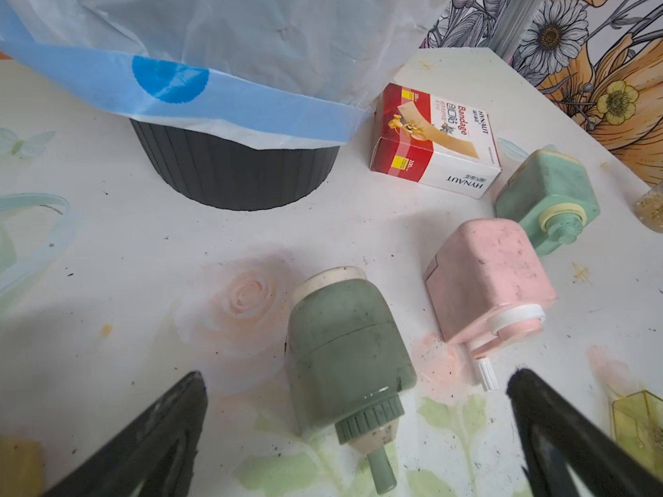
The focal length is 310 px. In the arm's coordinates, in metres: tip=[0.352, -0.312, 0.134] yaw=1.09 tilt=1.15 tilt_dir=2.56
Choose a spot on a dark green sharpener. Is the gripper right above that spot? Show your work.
Dark green sharpener: pixel (352, 344)
Where the gripper would land: (335, 417)
Gap right in the image ≈ 0.005 m
Gap up in the image ≈ 0.026 m
Image right, in the arm's axes = (cos(yaw), sin(yaw)) = (cos(1.09), sin(1.09)) = (0.462, 0.887)
Image up, in the arm's axes = (-sin(yaw), cos(yaw)) = (-0.887, 0.462)
Move = gap right × image right + gap up × image up = 0.005 × (0.462, 0.887) + 0.026 × (-0.887, 0.462) = (-0.021, 0.016) m
Target = tip + move = (0.352, -0.312) + (-0.021, 0.016) = (0.331, -0.296) m
Distance to move = √((-0.021)² + 0.016²) = 0.026 m
Lined up (within 0.02 m)? 0.026 ≥ 0.02, so no
